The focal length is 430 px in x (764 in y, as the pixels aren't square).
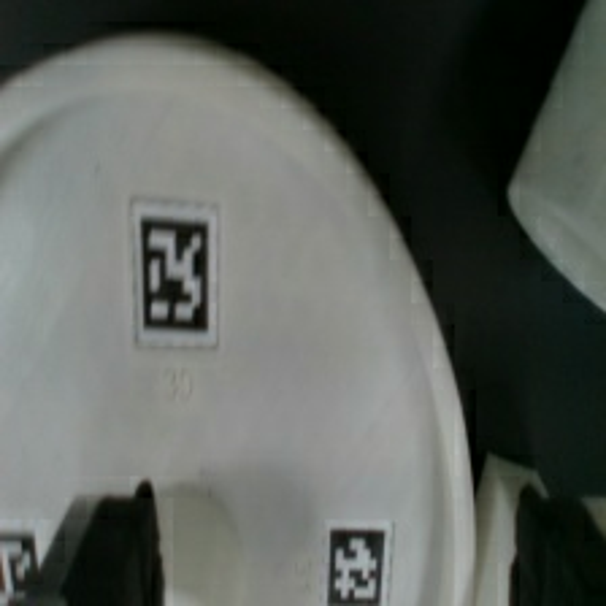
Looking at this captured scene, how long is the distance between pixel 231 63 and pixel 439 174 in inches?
2.60

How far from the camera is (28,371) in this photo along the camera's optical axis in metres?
0.136

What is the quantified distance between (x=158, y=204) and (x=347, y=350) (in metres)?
0.064

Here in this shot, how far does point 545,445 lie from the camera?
0.157m

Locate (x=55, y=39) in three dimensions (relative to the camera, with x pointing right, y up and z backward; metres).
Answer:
(-0.070, 0.041, -0.119)

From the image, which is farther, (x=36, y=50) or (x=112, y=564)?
(x=36, y=50)

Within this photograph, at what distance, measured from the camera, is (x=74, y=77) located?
0.355 feet

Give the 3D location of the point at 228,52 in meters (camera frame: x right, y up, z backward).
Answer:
(-0.023, 0.040, -0.123)

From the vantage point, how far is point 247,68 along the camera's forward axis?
113 mm

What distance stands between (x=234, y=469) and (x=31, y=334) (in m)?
0.068

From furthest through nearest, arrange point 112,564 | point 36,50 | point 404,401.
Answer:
point 404,401 > point 36,50 > point 112,564

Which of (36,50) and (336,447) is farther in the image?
(336,447)

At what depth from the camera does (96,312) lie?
133 millimetres

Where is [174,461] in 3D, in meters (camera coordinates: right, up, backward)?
(-0.045, -0.031, -0.145)

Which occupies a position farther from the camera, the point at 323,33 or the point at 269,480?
the point at 269,480

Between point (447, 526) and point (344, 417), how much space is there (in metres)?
0.041

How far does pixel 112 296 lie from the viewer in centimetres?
13.2

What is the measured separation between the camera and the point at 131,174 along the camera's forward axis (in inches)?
4.91

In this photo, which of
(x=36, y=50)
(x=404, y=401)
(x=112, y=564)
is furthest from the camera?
(x=404, y=401)

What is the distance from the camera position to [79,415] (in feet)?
0.459

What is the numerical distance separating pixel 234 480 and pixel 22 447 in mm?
69

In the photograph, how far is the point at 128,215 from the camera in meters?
0.127

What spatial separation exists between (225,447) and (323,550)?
0.138ft
